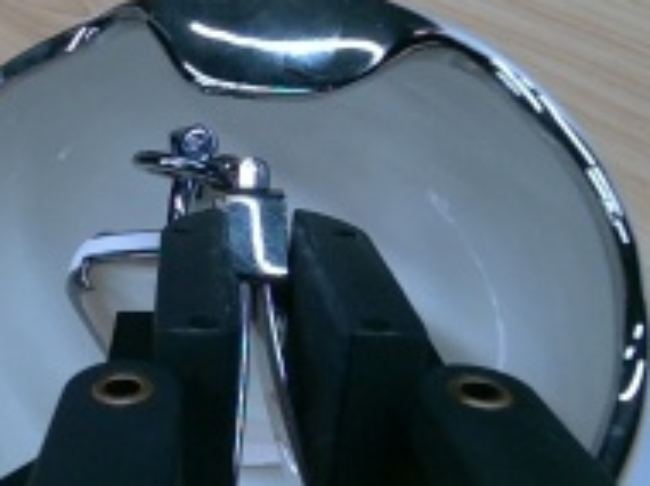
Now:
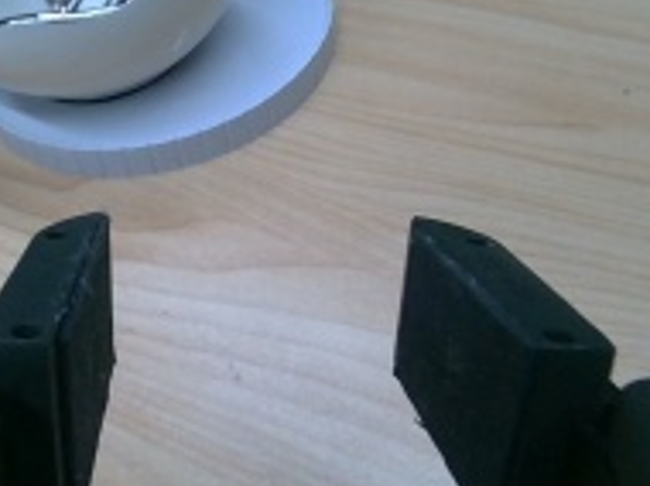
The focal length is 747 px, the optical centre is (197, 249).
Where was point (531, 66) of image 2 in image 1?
out of view
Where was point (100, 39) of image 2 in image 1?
out of view
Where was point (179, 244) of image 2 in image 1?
out of view
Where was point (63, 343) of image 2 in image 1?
on the gripper
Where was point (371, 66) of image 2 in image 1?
out of view
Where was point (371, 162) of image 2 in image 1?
out of view
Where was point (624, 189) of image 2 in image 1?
out of view
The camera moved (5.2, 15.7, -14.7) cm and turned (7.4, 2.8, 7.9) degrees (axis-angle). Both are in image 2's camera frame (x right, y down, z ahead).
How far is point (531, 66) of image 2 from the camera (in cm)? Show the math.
Match in image 1: out of view, so can't triangulate
Estimated depth ≈ 29.6 cm
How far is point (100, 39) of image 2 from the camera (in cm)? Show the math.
Match in image 1: out of view, so can't triangulate
Estimated depth ≈ 25.6 cm
